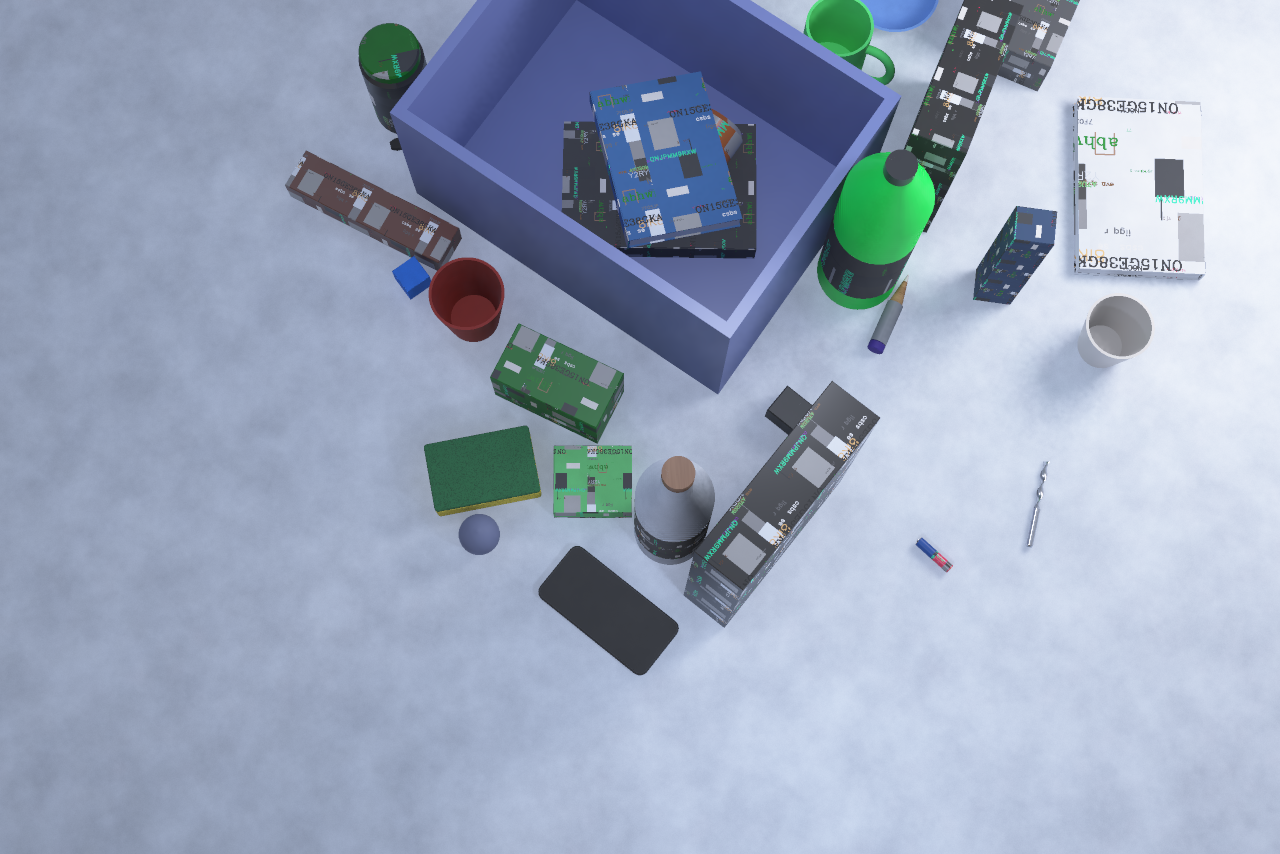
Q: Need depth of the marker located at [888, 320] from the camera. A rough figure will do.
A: The scene depth at the marker located at [888, 320] is 1.8 m.
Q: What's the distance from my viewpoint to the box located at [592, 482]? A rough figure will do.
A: Along the camera's viewing axis, the box located at [592, 482] is 1.8 m out.
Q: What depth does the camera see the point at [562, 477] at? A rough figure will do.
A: From the lens, the point at [562, 477] is about 1.8 m away.
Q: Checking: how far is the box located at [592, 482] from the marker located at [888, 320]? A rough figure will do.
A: The straight-line distance between the box located at [592, 482] and the marker located at [888, 320] is 0.4 m.
